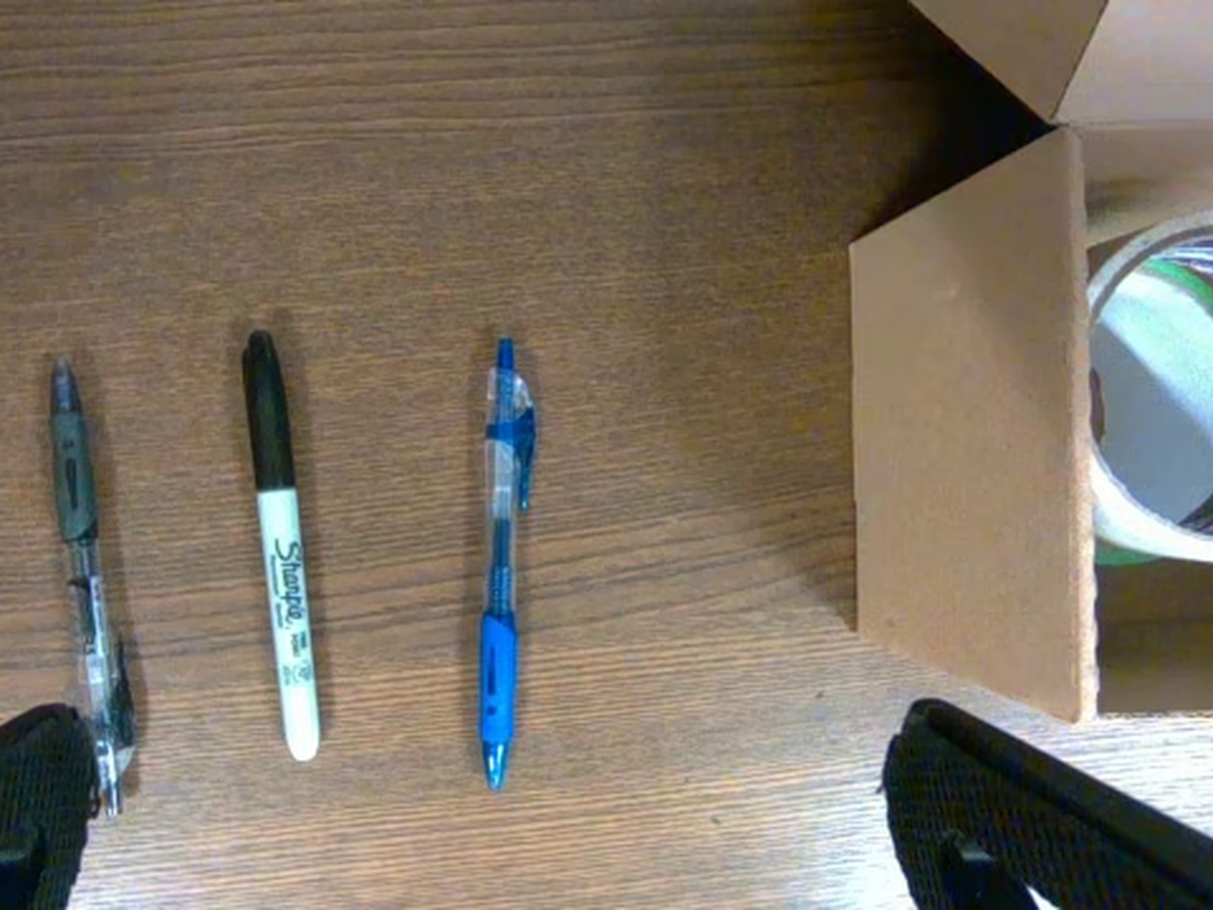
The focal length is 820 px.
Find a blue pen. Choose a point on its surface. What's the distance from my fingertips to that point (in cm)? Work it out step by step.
Where the fingertips would meet: at (496, 748), depth ≈ 9.5 cm
Blue pen: at (511, 430), depth ≈ 26.5 cm
Ahead = object depth - fingertip depth = 26.5 - 9.5 = 17.0 cm
Right of the fingertips ≈ 0.3 cm
Down from the fingertips ≈ -4.2 cm
Straight-line distance = √(ahead² + right² + down²) = √(17.0² + 0.3² + (-4.2)²) = 17.5 cm
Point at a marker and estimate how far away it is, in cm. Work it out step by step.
Pixel: (264, 380)
Edge pixels: (258, 332), (306, 759)
Size in the image = √((306 - 258)² + (759 - 332)²) = 430 px
Physical size ≈ 13.7 cm
Depth = focal length · physical size / size in the image = 820 · 13.7 / 430 = 26.1 cm
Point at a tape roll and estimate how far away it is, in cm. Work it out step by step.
Pixel: (1201, 289)
Edge pixels: (1199, 213), (1199, 559)
Size in the image = 559 - 213 = 346 px
Physical size ≈ 8.8 cm
Depth = focal length · physical size / size in the image = 820 · 8.8 / 346 = 20.9 cm
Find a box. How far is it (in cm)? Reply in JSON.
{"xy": [1168, 79], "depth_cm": 18.1}
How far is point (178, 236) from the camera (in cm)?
26.9
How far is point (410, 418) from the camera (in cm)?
27.1
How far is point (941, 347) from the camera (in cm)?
22.3
